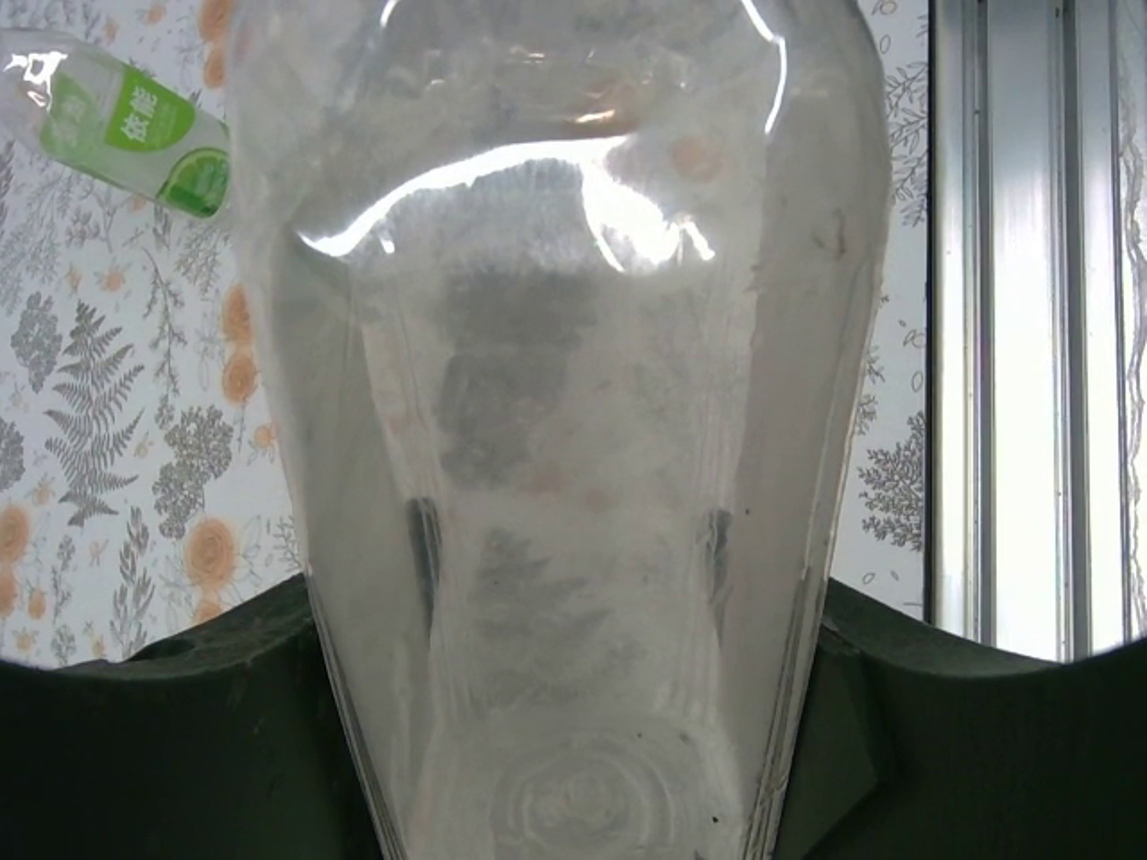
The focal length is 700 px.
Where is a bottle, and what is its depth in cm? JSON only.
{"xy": [77, 106], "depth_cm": 33.3}
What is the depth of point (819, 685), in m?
0.08
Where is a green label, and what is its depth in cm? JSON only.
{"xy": [153, 117], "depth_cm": 36.0}
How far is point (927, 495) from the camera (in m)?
0.27
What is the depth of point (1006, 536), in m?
0.26
